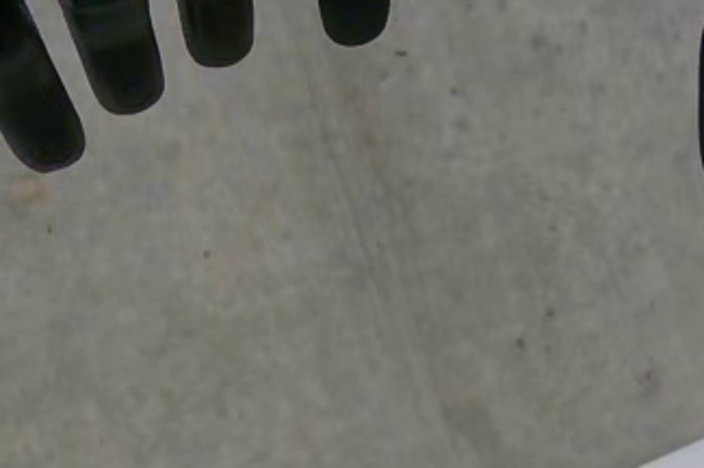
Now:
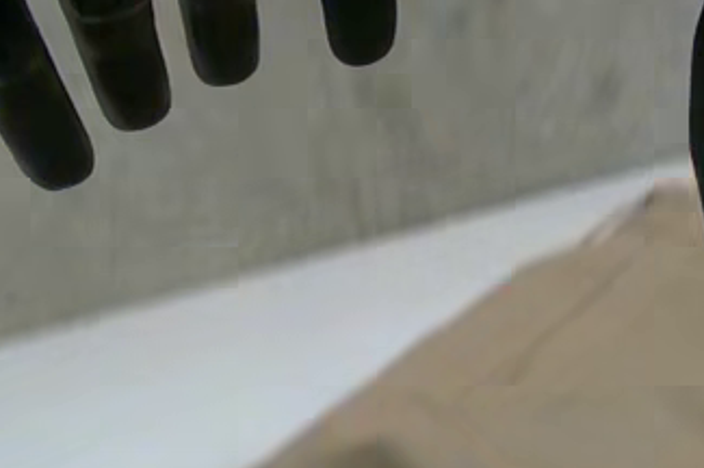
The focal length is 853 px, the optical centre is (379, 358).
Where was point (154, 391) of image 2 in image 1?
out of view
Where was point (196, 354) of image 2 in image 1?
out of view
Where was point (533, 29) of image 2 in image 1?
[581, 343]
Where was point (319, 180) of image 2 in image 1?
out of view
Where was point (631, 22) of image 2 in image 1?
[660, 324]
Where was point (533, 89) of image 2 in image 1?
[589, 391]
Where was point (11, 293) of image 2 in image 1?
out of view
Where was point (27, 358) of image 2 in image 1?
out of view
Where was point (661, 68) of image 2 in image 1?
[693, 355]
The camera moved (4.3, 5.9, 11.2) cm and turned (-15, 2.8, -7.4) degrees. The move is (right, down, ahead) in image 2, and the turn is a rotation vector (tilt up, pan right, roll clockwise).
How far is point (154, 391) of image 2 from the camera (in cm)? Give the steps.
In image 1: out of view, so can't triangulate
Estimated depth ≈ 52.1 cm
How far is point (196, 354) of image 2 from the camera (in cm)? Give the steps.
In image 1: out of view, so can't triangulate
Estimated depth ≈ 56.0 cm
